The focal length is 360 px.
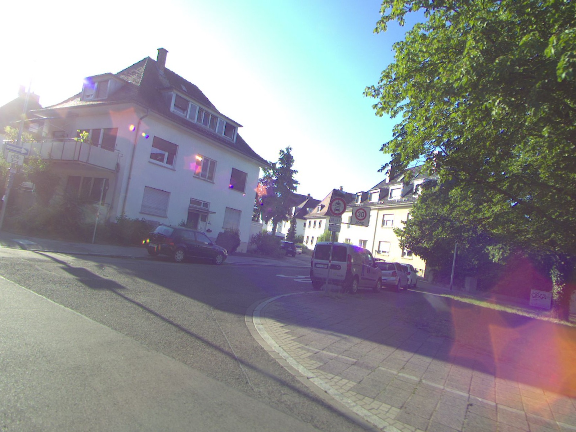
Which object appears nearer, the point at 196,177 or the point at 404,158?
the point at 404,158

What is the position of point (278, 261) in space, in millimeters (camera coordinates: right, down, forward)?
(-676, 3215, 25709)

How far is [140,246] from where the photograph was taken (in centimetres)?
1756

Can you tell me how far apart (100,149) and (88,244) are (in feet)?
17.0

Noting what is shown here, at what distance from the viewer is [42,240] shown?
14.0m

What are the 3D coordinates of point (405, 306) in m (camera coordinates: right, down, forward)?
(3.85, 2.86, 11.52)

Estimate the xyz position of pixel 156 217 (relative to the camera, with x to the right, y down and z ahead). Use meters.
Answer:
(-7.55, 0.07, 20.58)

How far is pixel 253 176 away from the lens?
2755 centimetres

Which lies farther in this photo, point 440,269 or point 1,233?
point 440,269

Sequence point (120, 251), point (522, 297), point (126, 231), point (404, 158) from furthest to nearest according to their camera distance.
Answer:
point (522, 297) → point (126, 231) → point (120, 251) → point (404, 158)

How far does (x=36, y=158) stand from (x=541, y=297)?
31580 mm

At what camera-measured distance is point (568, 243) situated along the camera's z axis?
1325 cm

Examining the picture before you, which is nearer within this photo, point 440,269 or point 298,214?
point 440,269

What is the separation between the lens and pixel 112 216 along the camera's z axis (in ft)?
61.4

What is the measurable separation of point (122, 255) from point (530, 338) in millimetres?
13954

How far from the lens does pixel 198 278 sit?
10.9 metres

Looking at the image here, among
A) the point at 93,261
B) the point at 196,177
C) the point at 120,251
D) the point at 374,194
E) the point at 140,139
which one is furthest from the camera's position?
the point at 374,194

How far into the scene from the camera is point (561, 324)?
14.3 m

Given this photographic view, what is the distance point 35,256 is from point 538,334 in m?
14.5

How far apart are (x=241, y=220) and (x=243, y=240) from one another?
1.53 m

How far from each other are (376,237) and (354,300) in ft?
109

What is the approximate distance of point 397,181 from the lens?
4708 cm

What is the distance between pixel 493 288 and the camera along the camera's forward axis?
25262mm
